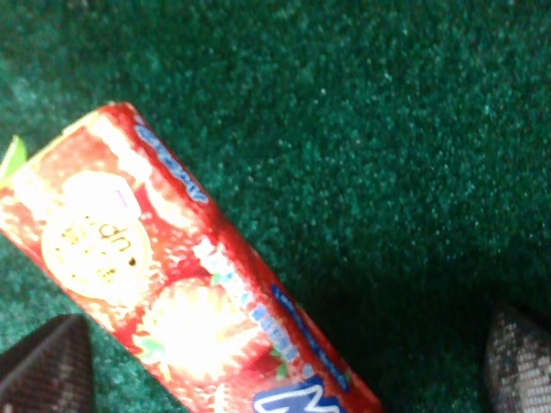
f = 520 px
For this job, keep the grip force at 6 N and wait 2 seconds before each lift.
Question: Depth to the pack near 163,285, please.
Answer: about 95 millimetres

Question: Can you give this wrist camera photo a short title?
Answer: Red strawberry pack on green

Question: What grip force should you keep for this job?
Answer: I should keep the grip force at 6 N.

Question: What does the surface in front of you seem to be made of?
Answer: It looks like a fuzzy, dark green fabric, such as felt or carpet.

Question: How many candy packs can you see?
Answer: Just one

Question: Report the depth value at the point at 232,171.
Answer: about 108 millimetres

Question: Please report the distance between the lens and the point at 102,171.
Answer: about 88 millimetres

